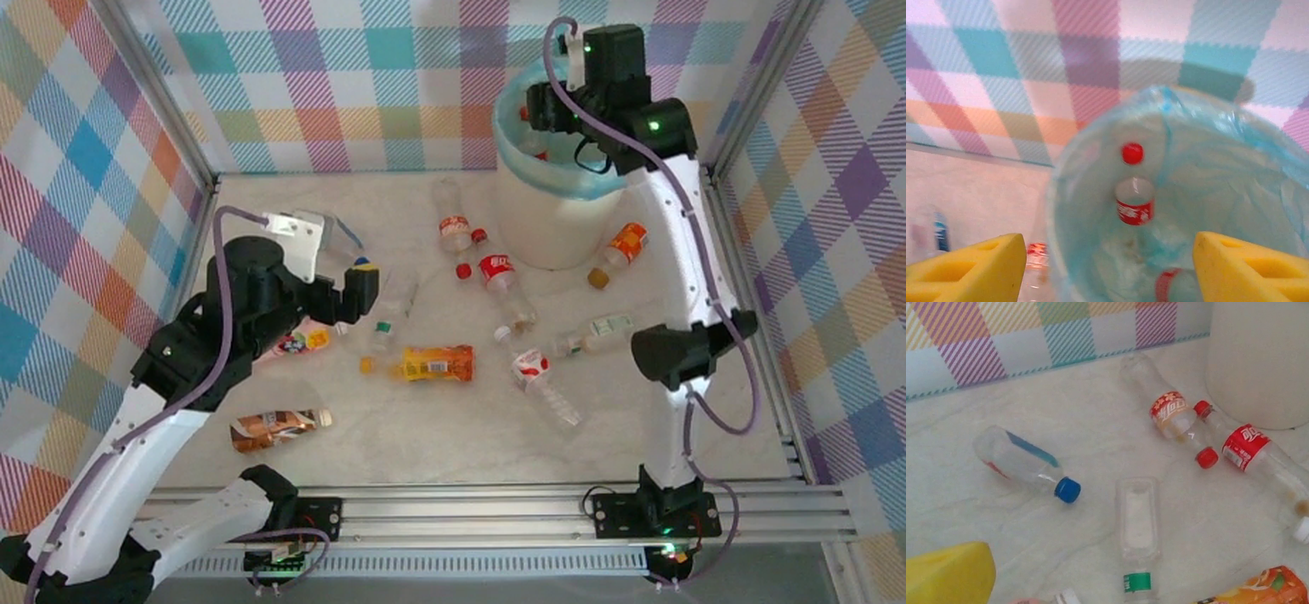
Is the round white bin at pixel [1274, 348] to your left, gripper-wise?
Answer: no
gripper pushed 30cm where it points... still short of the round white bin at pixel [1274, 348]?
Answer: yes
